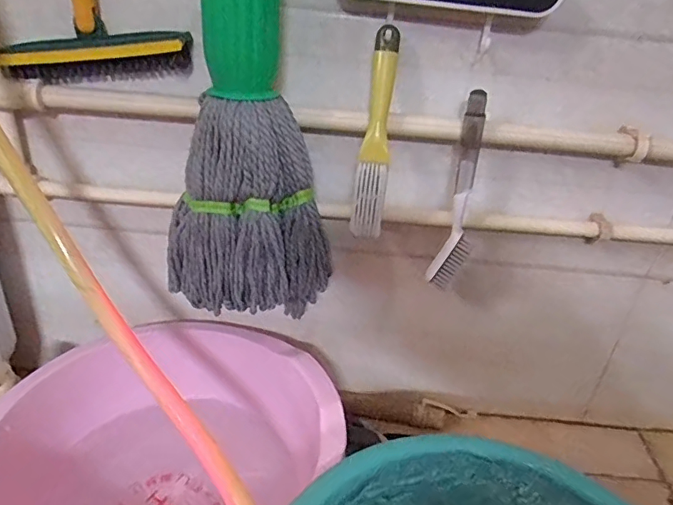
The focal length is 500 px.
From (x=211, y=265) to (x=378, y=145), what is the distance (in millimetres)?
231

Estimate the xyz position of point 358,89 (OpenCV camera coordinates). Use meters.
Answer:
(0.026, -0.192, 0.587)

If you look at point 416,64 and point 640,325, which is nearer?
point 416,64

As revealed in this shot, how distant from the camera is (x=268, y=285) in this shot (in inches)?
22.89

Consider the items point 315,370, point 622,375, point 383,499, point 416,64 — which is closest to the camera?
point 383,499

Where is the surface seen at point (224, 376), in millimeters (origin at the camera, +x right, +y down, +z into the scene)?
(-163, 180, 728)

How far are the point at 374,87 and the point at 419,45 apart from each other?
0.068 meters

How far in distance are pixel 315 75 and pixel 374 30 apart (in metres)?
0.081

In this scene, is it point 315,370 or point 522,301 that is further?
point 522,301

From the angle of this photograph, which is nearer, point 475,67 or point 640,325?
point 475,67

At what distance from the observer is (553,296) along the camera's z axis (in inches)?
29.33

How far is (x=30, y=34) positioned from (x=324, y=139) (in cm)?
34.9

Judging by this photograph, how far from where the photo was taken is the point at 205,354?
723 millimetres

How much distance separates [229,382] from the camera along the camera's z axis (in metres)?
0.731

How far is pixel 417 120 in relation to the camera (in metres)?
0.577

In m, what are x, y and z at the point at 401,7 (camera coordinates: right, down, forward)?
(0.068, -0.257, 0.525)

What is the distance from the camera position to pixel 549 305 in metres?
0.754

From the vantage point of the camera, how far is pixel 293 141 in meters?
0.531

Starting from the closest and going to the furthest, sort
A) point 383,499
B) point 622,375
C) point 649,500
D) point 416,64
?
point 383,499, point 416,64, point 649,500, point 622,375

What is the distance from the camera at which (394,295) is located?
2.344 ft

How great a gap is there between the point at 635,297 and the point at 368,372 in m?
0.413

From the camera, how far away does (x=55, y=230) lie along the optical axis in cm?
51.2

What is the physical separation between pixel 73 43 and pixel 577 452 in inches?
35.48
